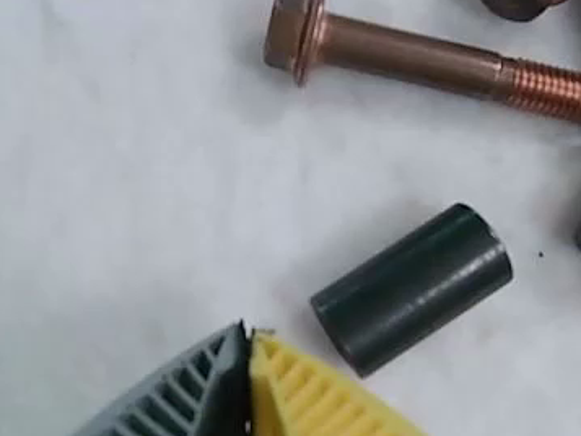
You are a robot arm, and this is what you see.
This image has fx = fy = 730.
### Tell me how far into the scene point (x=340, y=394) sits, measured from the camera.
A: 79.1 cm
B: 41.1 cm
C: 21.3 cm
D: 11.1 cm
D

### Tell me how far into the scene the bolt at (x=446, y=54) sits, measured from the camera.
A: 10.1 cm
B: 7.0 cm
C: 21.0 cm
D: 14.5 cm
D

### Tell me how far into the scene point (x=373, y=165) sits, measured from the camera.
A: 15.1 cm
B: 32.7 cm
A

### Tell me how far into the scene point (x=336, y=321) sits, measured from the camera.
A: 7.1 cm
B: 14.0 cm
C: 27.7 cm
B

